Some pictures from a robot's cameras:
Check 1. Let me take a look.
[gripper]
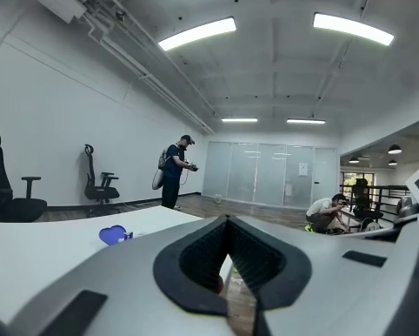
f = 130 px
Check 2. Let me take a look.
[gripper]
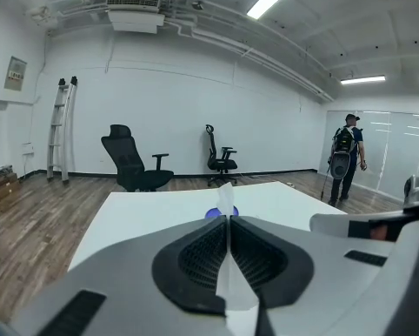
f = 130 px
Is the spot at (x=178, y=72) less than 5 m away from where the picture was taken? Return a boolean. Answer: true
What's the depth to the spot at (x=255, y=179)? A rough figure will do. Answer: 2.9 m
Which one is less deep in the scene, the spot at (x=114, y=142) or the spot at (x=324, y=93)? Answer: the spot at (x=114, y=142)
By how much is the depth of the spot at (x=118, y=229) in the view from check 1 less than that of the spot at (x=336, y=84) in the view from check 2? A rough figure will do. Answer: 2.2 m
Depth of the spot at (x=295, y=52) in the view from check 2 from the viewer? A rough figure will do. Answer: 2.0 m
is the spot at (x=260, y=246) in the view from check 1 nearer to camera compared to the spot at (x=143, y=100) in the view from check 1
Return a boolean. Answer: true
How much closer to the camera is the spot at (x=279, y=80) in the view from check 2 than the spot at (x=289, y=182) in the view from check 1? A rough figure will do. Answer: 1.4 m
